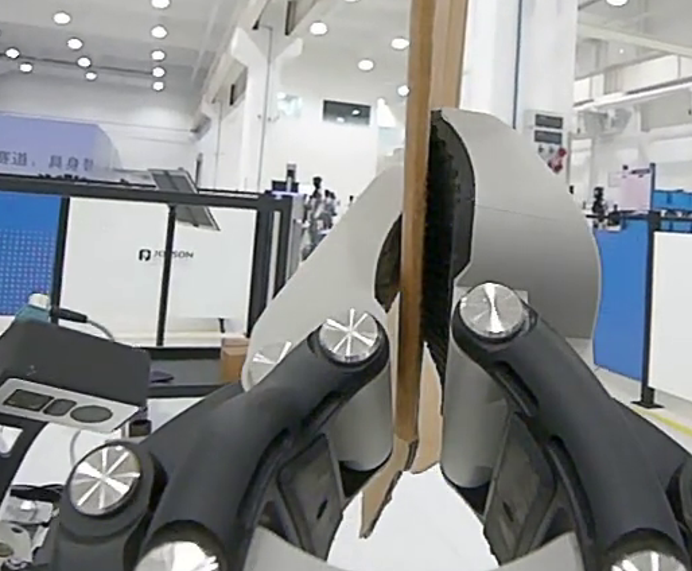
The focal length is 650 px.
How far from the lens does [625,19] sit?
211.85 inches

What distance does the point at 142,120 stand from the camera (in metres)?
6.721

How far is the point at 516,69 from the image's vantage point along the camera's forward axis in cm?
348.4

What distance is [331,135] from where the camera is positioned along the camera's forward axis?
6.029 meters

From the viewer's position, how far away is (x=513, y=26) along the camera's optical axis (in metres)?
3.425

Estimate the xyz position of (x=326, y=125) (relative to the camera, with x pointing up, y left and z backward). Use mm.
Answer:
(1488, 273, -6053)

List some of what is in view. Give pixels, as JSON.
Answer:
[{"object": "carton", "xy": [432, 38]}]

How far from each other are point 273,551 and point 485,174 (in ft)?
0.198

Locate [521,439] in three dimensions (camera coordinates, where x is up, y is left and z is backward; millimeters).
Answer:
(-19, -21, -84)

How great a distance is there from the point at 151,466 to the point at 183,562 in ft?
0.059

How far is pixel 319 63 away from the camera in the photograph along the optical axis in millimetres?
6142

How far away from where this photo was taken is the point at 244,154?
20.116 feet

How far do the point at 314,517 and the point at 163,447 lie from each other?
21 millimetres

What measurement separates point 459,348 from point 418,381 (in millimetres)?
30

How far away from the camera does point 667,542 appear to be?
0.212 feet
